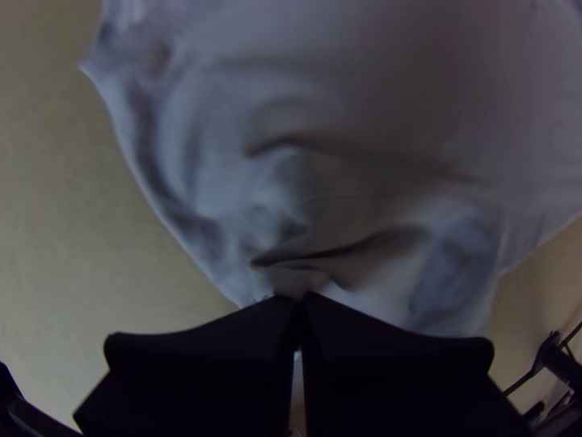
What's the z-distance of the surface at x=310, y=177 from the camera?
Approx. 132 millimetres

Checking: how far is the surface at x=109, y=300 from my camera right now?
Approx. 141 millimetres

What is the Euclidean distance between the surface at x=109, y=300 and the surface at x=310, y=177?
Approx. 140 millimetres

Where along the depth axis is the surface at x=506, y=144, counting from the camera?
Approx. 143 millimetres

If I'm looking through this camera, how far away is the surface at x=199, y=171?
Approx. 132 millimetres

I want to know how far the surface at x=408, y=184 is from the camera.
Approx. 141 millimetres

